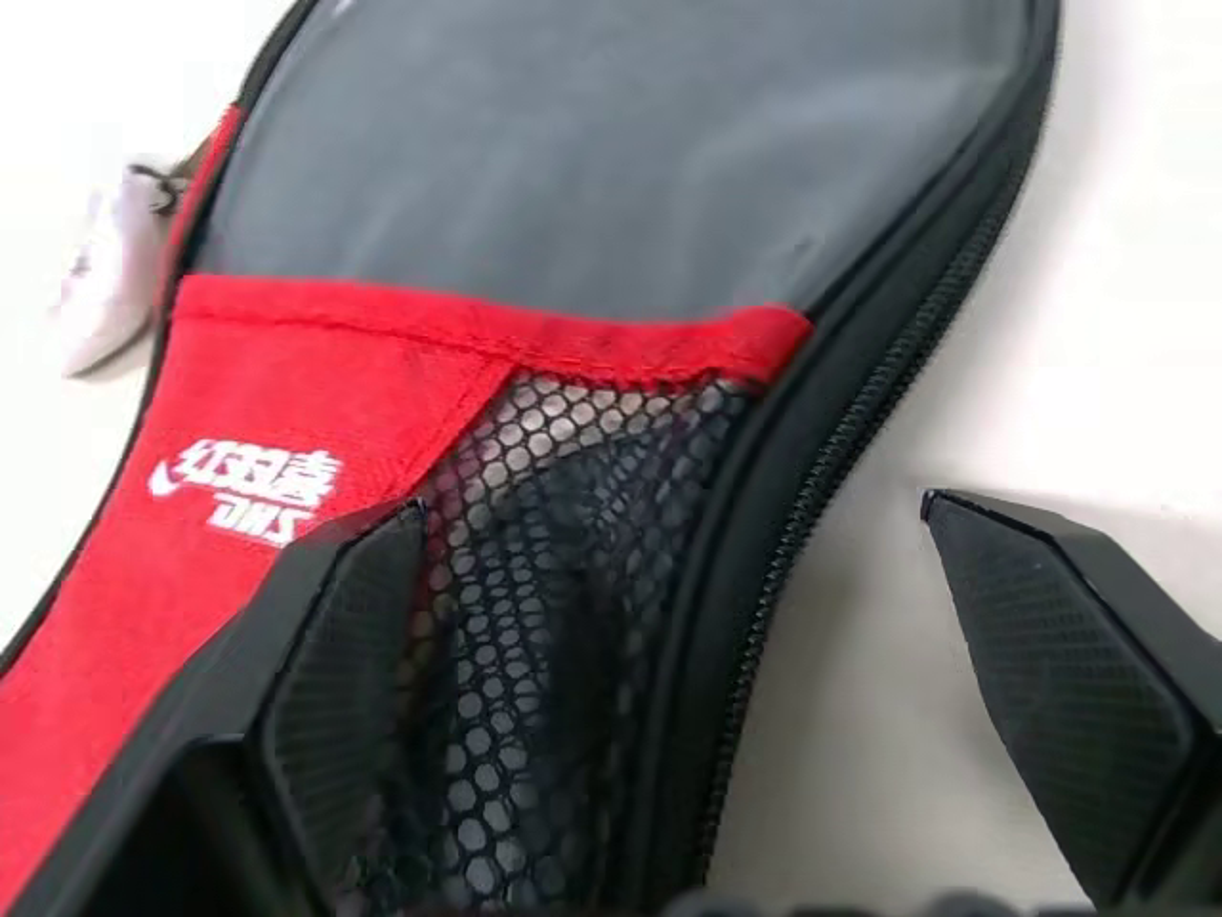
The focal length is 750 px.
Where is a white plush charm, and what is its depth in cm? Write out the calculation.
Location: (107, 291)
Endpoints: (81, 370), (151, 168)
Size in the image = √((151 − 81)² + (370 − 168)²) = 214 px
True size ≈ 5.9 cm
Depth = focal length × true size / size in the image = 750 × 5.9 / 214 = 20.7 cm
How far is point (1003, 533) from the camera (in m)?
0.083
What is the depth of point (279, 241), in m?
0.153
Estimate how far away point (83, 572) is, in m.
0.134
